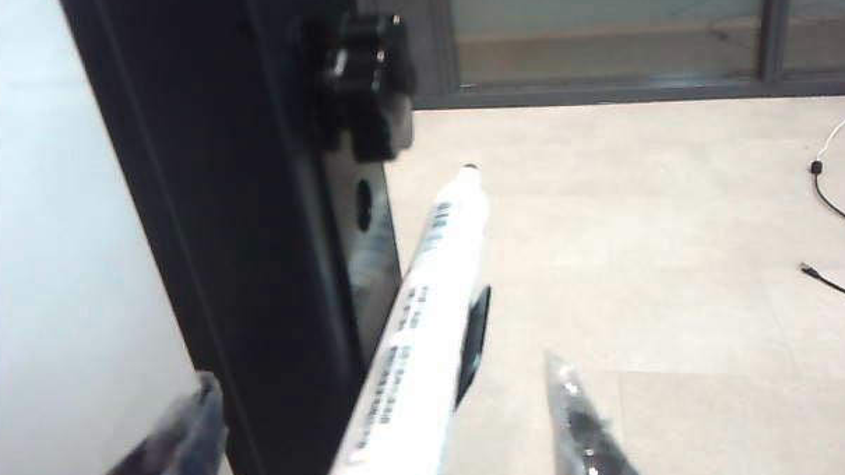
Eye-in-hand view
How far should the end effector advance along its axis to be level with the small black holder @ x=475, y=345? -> roughly 1.5 centimetres
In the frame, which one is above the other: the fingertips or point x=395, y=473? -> the fingertips
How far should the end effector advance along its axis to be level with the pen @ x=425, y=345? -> roughly 1.1 centimetres
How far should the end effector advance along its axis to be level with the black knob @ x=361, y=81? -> roughly 1.6 centimetres
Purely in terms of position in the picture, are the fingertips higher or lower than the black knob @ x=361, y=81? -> lower
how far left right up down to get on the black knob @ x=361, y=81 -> left: 0.3 centimetres, then up: 4.4 centimetres
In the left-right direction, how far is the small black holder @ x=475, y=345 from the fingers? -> right: 1.4 centimetres
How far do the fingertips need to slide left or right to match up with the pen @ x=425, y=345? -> right: 0.5 centimetres
